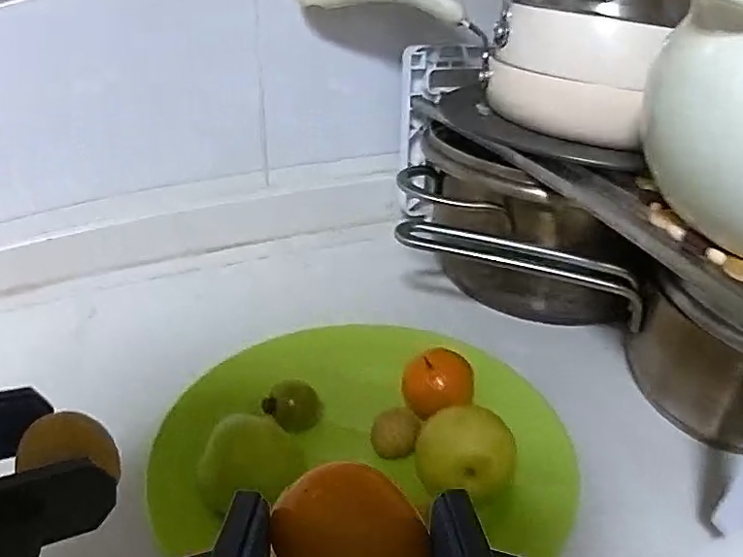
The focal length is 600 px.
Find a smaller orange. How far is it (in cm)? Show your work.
Pixel: (435, 380)
Endpoints: (401, 393), (472, 368)
Size in the image = sqrt((472 - 401)^2 + (393 - 368)^2) = 75 px
Real size ≈ 4.1 cm
Distance = focal length * real size / size in the image = 600 * 4.1 / 75 = 32.8 cm
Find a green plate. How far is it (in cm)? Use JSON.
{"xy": [354, 367], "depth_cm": 36.9}
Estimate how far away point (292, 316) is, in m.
0.430
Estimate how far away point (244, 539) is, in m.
0.101
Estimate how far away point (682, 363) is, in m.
0.315
